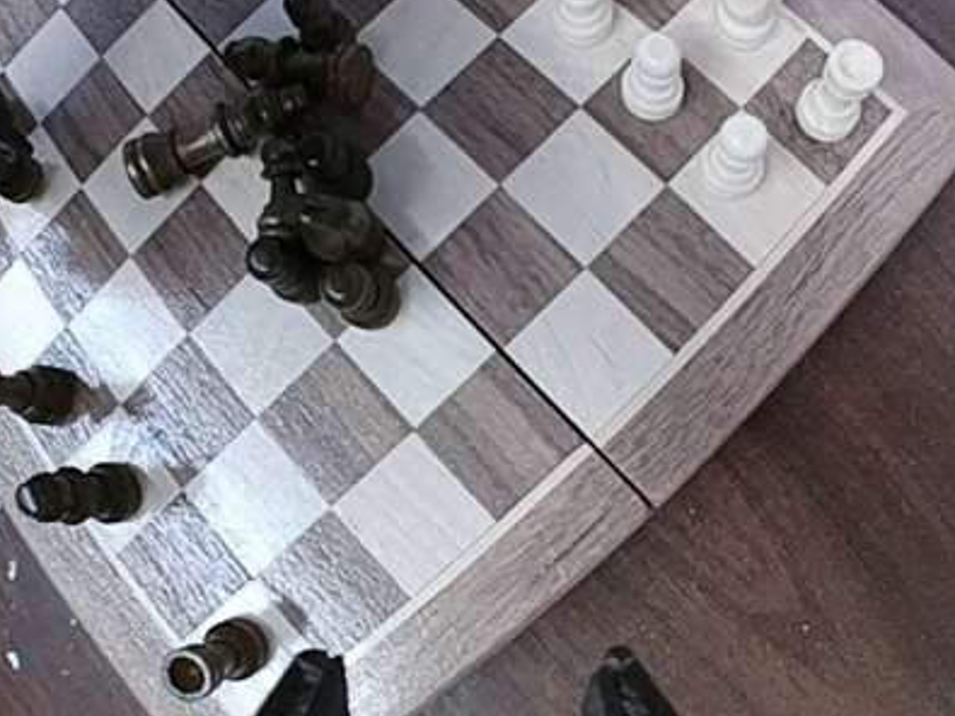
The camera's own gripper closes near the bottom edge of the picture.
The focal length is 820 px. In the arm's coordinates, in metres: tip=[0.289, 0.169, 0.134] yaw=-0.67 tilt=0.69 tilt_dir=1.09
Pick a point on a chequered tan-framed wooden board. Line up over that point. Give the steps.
Chequered tan-framed wooden board: at (397, 492)
Spot straight below the gripper: (526, 578)
Gap right in the picture ~ -0.031 m
Gap up in the picture ~ 0.021 m
Picture right, in the arm's axes = (cos(yaw), sin(yaw)) = (cos(-0.67), sin(-0.67)) = (0.784, -0.621)
Picture up, in the arm's axes = (-sin(yaw), cos(yaw)) = (0.621, 0.784)
Move = gap right * picture right + gap up * picture up = -0.031 * (0.784, -0.621) + 0.021 * (0.621, 0.784) = (-0.011, 0.036) m
Goal = tip + move = (0.289, 0.169) + (-0.011, 0.036) = (0.278, 0.205) m
Length of the move = sqrt((-0.011)**2 + 0.036**2) = 0.038 m
Lined up before moving (within 0.02 m)? 0.038 >= 0.02, so no
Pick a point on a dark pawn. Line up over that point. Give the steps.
Dark pawn: at (42, 395)
Spot straight below the gripper: (526, 578)
Gap right in the picture ~ -0.132 m
Gap up in the picture ~ 0.044 m
Picture right, in the arm's axes = (cos(yaw), sin(yaw)) = (cos(-0.67), sin(-0.67)) = (0.784, -0.621)
Picture up, in the arm's axes = (-sin(yaw), cos(yaw)) = (0.621, 0.784)
Move = gap right * picture right + gap up * picture up = -0.132 * (0.784, -0.621) + 0.044 * (0.621, 0.784) = (-0.076, 0.116) m
Goal = tip + move = (0.289, 0.169) + (-0.076, 0.116) = (0.213, 0.285) m
Length of the move = sqrt((-0.076)**2 + 0.116**2) = 0.139 m
Lined up before moving (within 0.02 m)? 0.139 >= 0.02, so no
